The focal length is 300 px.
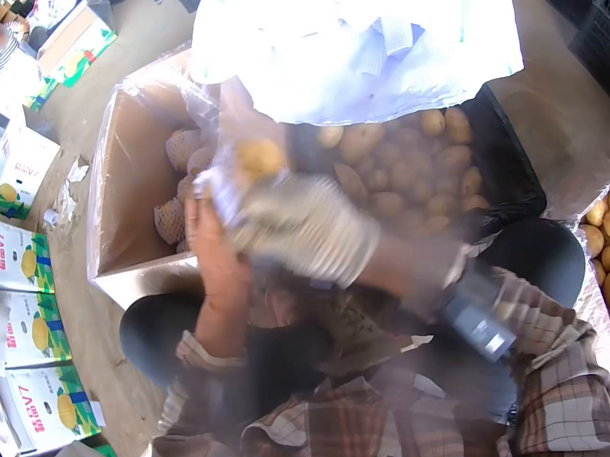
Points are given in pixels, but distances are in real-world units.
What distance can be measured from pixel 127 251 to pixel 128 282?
134 mm

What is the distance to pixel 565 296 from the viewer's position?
0.746 ft

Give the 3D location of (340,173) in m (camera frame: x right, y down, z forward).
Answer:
(0.066, -0.102, 0.547)

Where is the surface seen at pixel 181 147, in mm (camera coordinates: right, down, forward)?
(-322, -208, 704)

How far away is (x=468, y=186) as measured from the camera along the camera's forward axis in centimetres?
54.5

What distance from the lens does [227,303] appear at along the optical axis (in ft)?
0.967

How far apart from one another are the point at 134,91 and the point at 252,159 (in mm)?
515

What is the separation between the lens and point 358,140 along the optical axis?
563 millimetres

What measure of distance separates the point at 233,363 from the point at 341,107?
42.8 centimetres

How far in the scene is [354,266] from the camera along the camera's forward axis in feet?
0.750

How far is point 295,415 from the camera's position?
0.764 ft

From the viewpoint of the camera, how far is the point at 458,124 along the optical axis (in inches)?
20.47

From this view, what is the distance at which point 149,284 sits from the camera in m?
0.431

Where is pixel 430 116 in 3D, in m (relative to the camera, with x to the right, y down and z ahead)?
(0.252, -0.229, 0.531)

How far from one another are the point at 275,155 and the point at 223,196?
0.092 meters

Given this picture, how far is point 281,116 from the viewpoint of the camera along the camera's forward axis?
461mm
